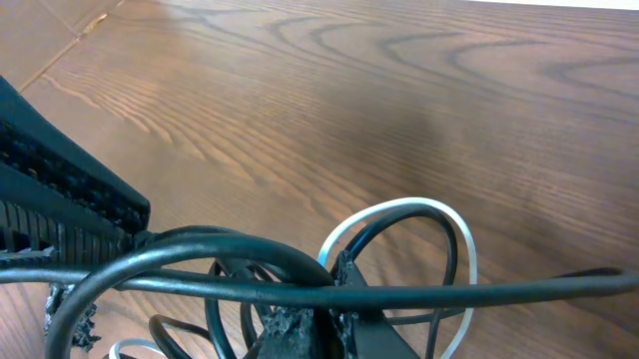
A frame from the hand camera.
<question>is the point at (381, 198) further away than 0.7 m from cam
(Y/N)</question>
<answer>N</answer>
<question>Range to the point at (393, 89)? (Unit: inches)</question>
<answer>15.2 in</answer>
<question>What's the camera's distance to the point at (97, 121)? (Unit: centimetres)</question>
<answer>54.5 cm</answer>
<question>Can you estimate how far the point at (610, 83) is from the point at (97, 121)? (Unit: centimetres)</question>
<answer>69.6 cm</answer>
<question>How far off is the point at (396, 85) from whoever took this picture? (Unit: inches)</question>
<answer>15.2 in</answer>
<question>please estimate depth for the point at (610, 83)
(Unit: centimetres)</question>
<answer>30.8 cm</answer>
